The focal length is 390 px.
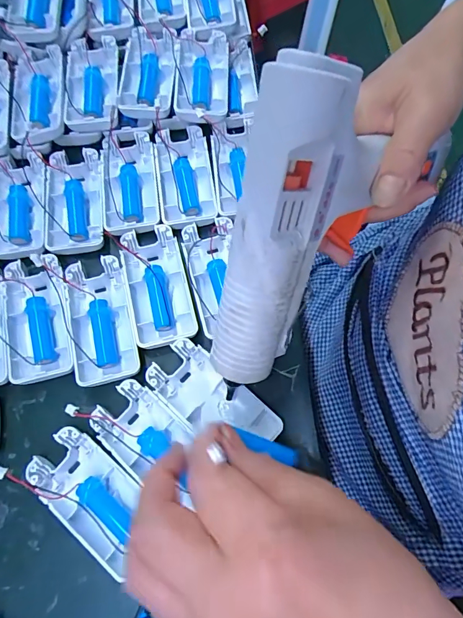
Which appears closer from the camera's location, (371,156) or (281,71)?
(281,71)

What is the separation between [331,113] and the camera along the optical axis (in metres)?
0.161

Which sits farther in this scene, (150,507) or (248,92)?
(248,92)

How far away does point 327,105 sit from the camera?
0.521ft

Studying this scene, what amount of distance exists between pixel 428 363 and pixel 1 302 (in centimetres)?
29.5

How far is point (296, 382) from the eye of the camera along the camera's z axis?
0.274 m

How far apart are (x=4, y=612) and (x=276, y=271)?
25.9 centimetres

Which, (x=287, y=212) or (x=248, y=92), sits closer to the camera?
(x=287, y=212)

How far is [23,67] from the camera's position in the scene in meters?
0.345

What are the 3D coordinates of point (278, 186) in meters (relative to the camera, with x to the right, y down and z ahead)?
(0.021, -0.055, 0.175)

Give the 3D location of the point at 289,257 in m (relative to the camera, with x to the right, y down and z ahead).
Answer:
(0.029, -0.025, 0.192)

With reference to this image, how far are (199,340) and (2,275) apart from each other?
0.514 ft

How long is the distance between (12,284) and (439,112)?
30.0 cm

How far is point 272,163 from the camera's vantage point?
175mm

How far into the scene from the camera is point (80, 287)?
0.966 feet

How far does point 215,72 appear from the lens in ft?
1.121

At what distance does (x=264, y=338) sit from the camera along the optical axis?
0.707 feet

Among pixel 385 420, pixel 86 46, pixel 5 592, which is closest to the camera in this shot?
pixel 5 592

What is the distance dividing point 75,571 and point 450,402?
0.797 ft

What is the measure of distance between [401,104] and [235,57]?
0.218 m

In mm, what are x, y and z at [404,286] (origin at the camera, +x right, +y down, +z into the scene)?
(125, -16, 280)

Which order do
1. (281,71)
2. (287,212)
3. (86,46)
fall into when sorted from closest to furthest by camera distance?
1. (281,71)
2. (287,212)
3. (86,46)

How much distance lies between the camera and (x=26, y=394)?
0.273m
